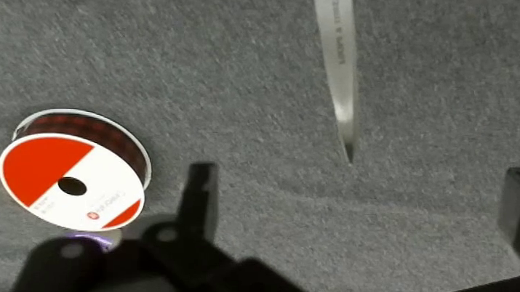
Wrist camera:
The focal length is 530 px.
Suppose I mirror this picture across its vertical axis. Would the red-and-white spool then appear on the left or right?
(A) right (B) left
(A) right
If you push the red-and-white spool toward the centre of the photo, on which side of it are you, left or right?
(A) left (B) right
(A) left
